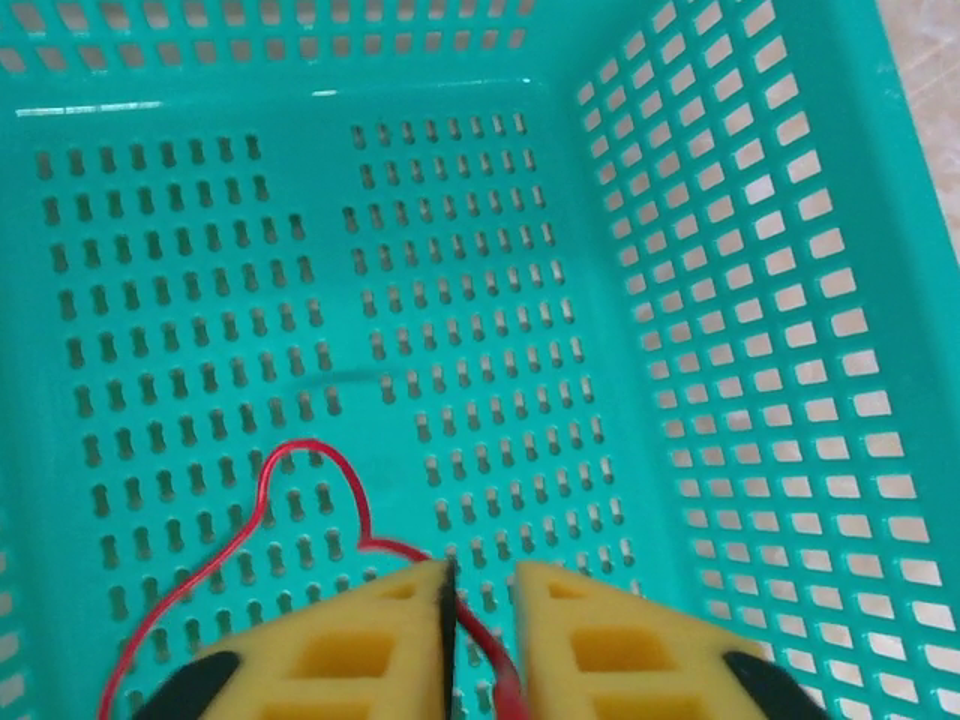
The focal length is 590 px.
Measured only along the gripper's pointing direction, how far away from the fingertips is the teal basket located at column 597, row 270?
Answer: 147 millimeters in the pointing direction.
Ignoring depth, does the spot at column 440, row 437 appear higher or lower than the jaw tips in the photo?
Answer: In the photo, the spot at column 440, row 437 appears higher than the jaw tips.
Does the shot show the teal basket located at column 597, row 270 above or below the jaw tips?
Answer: The teal basket located at column 597, row 270 appears above the jaw tips in the shot.
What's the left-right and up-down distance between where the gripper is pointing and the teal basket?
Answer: The offset is 44 millimeters right and 8 millimeters up.
